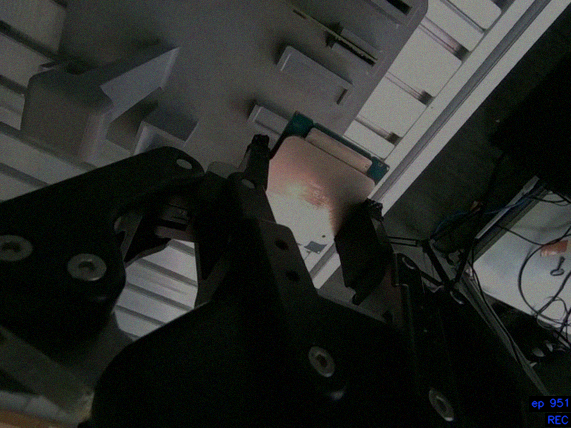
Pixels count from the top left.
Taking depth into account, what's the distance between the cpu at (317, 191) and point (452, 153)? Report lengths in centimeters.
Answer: 120.3 centimetres
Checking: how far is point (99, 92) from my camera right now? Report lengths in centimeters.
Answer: 14.7 centimetres
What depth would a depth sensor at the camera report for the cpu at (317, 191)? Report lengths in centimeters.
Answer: 14.8 centimetres
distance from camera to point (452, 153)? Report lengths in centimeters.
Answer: 119.7 centimetres
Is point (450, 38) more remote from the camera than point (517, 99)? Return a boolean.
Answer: False
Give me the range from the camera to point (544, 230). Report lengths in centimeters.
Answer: 121.2 centimetres
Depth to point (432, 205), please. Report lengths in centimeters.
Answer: 131.1 centimetres
